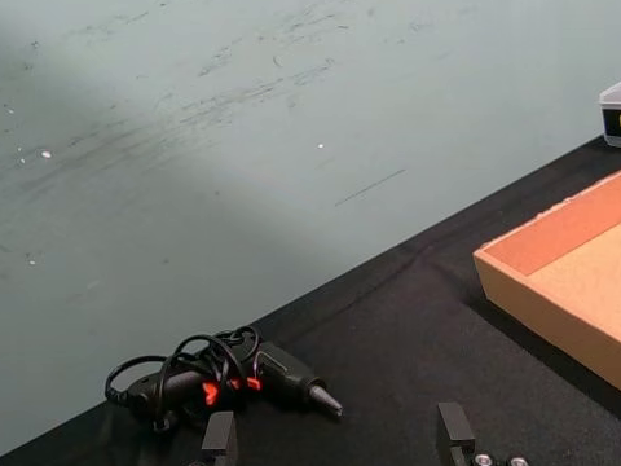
camera-to-point at (348, 170) distance:
73.2 cm
camera-to-point at (146, 429) distance:
37.1 cm
camera-to-point at (255, 146) distance:
68.1 cm
